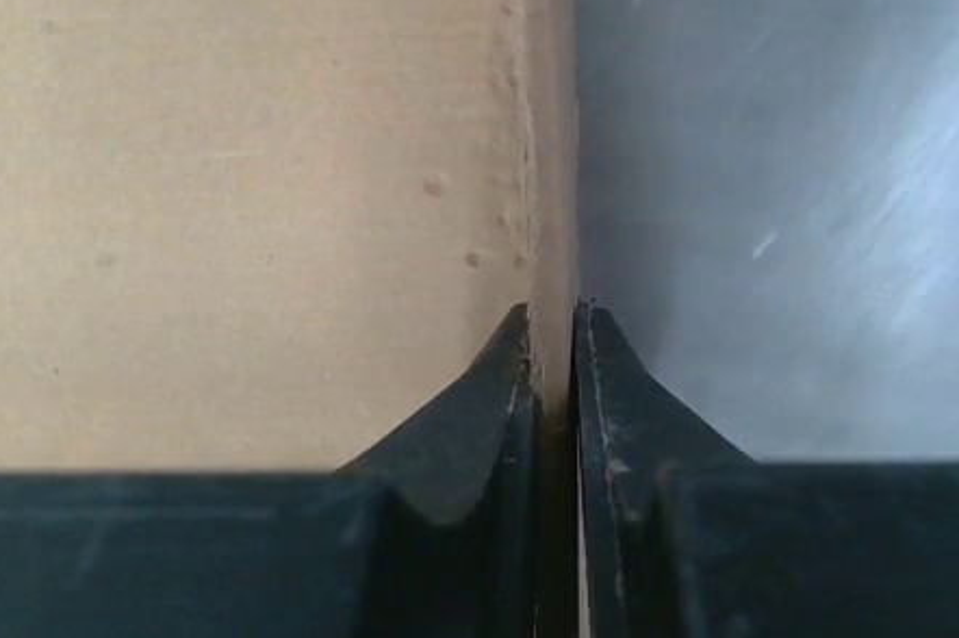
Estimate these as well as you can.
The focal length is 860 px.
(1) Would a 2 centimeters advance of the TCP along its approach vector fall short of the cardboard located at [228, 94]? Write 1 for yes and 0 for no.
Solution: 1
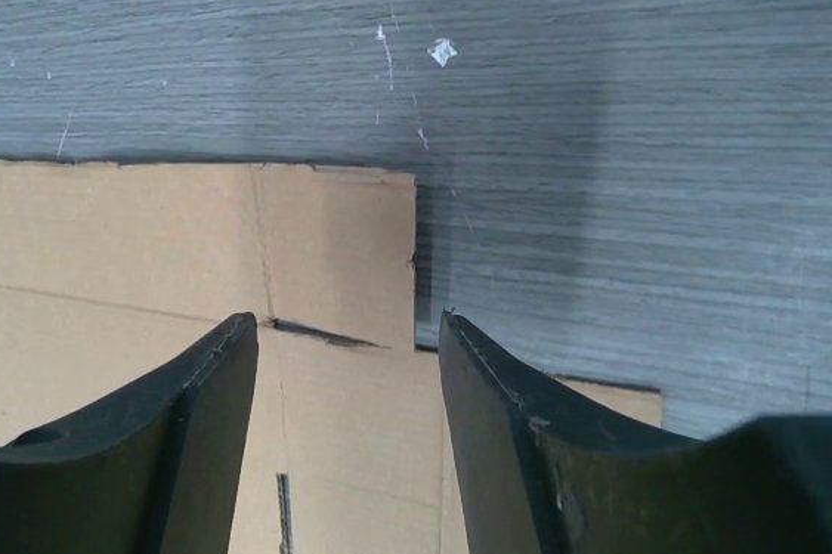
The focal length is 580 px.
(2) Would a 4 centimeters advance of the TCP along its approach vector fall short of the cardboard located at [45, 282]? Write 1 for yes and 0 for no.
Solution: 1
